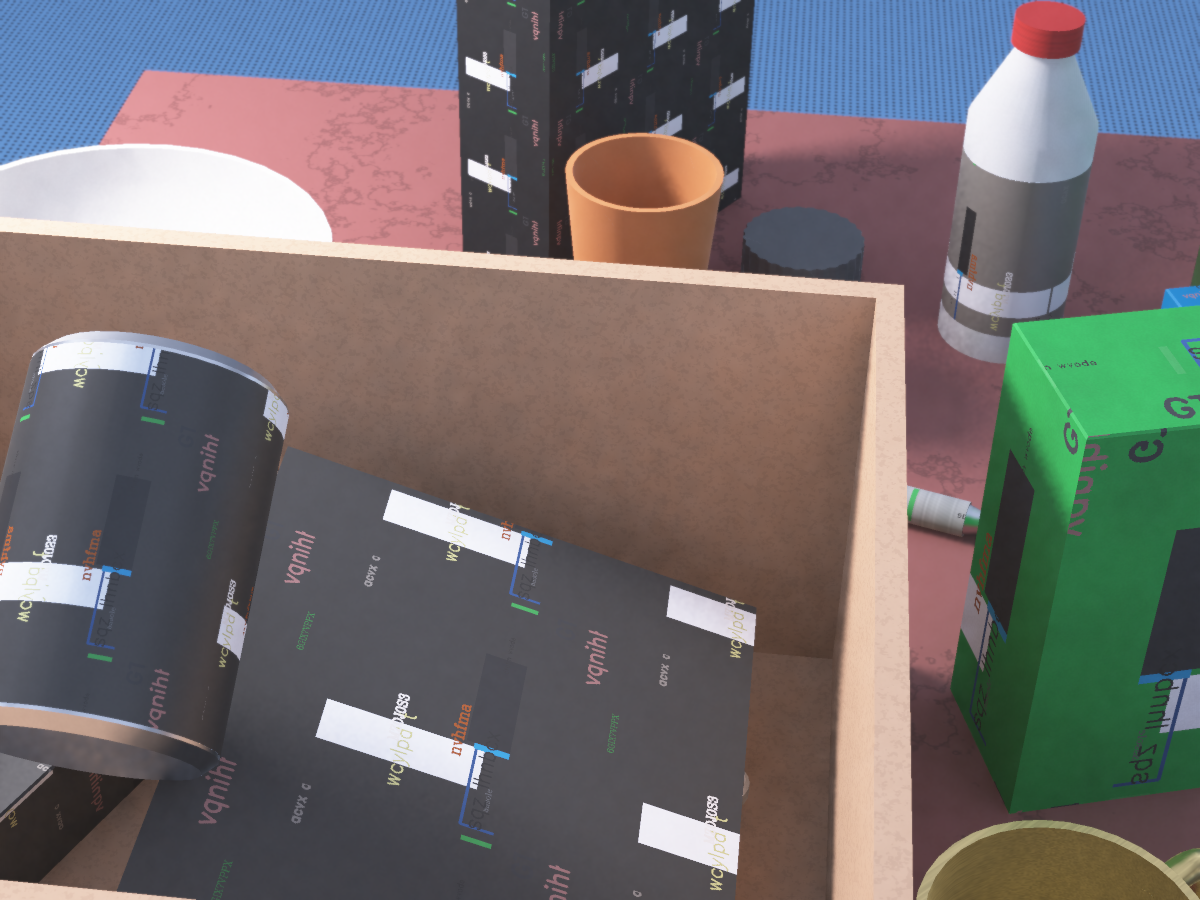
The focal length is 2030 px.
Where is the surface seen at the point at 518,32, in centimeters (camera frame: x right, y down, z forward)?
(-3.6, -18.3, 89.0)

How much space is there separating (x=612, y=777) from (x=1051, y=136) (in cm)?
39.6

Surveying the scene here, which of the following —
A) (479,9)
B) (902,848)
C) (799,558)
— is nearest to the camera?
(902,848)

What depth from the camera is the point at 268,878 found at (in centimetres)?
56.0

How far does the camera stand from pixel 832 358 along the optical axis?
70.2 cm

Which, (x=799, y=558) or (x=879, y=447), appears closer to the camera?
(x=879, y=447)

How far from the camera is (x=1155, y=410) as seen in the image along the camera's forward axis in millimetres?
637

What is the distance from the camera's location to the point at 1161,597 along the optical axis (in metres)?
0.675

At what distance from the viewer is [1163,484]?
64.3 centimetres

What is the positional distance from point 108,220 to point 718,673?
0.431 meters

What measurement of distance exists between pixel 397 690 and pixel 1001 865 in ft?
0.636

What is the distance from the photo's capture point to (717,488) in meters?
0.742

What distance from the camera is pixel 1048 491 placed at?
0.660m

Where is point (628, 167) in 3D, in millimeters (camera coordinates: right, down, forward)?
(13, -126, 905)

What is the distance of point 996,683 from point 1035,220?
0.264 metres

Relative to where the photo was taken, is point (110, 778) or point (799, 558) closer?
point (110, 778)

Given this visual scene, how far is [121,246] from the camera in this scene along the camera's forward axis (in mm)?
707
